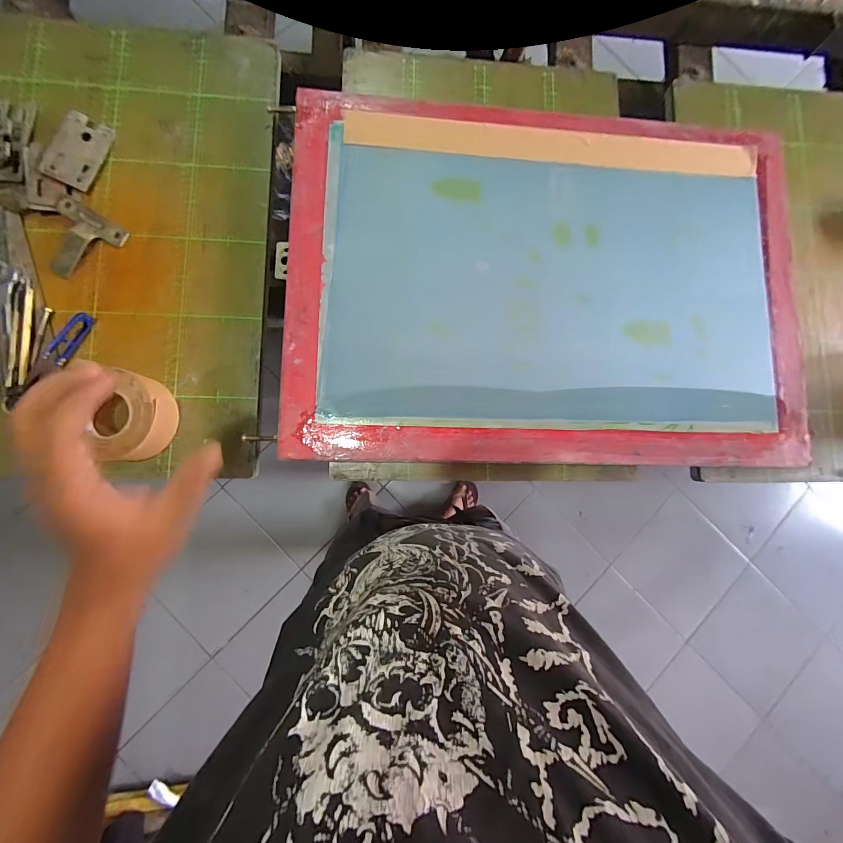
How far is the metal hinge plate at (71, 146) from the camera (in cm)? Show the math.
Opposite edges: (88, 117), (54, 180)
Physical size: about 9.0 cm
Size in the image = sqrt((88 - 54)^2 + (180 - 117)^2) = 72 px
Focal length: about 370 px
Depth = focal length * physical size / size in the image = 370 * 9.0 / 72 = 46.2 cm
